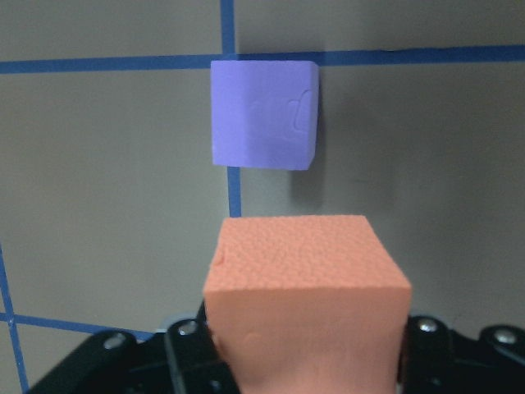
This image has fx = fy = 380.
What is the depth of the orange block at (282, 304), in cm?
10.7
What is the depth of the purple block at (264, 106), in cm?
21.2
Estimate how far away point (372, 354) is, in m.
0.087
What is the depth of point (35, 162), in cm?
32.7
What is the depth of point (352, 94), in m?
0.265
